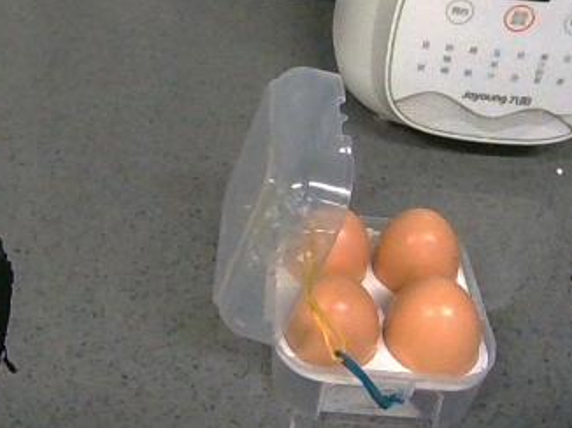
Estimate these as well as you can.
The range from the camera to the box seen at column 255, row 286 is 28 centimetres.
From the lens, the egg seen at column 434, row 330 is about 30 centimetres away.
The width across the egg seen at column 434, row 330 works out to 4 centimetres.
